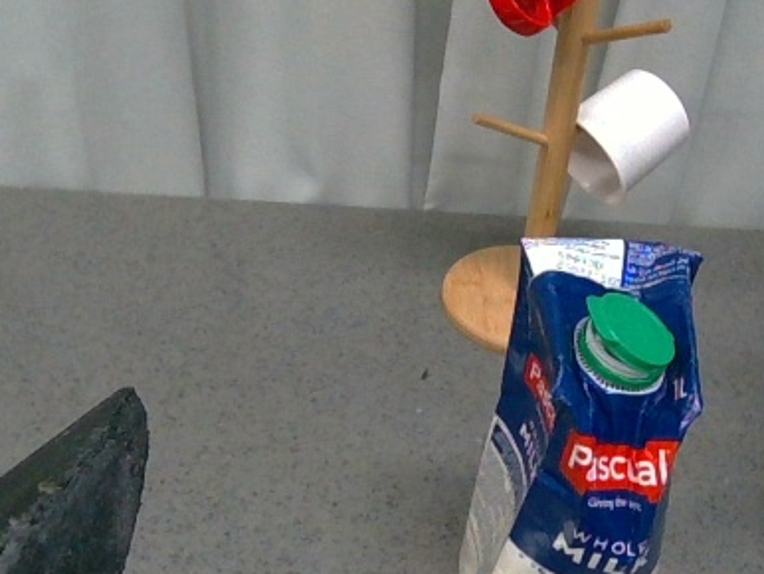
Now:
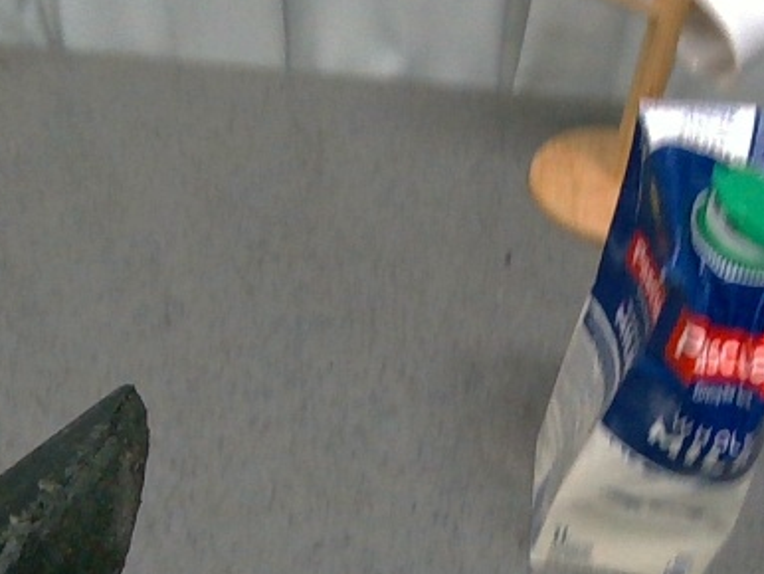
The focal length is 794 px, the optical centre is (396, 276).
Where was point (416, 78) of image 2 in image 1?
[331, 203]
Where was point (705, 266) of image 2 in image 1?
[588, 386]
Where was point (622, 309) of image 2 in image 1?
[525, 425]
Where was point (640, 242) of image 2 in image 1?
[533, 363]
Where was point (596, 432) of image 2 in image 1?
[506, 547]
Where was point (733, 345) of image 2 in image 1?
[619, 459]
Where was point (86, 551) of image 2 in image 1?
on the gripper
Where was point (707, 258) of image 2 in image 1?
[589, 379]
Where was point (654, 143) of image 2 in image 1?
[536, 275]
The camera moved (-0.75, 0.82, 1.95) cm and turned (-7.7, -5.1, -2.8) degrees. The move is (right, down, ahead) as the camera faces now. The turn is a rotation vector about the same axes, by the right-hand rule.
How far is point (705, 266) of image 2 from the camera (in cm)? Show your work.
Match in image 1: (588, 386)
Lens distortion: small
Without the rotation = (588, 386) rotated by (7.7, 5.1, 2.8) degrees = (659, 291)
Parallax in x = 659 − 705 = -46 px
Pixels from centre = 659 − 396 = 263 px
Depth = (focal length × move right − pixels from centre × move ahead) / parallax = (794 × (-0.75) − 263 × 1.95) / (-46) = (-595.5 − 512.85) / (-46) = -1108.35 / (-46) = 24.1 cm
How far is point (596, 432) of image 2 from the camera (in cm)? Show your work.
Match in image 1: (506, 547)
Lens distortion: small
Without the rotation = (506, 547) rotated by (7.7, 5.1, 2.8) degrees = (563, 442)
Parallax in x = 563 − 596 = -33 px
Pixels from centre = 563 − 396 = 167 px
Depth = (focal length × move right − pixels from centre × move ahead) / parallax = (794 × (-0.75) − 167 × 1.95) / (-33) = (-595.5 − 325.65) / (-33) = -921.15 / (-33) = 27.9 cm
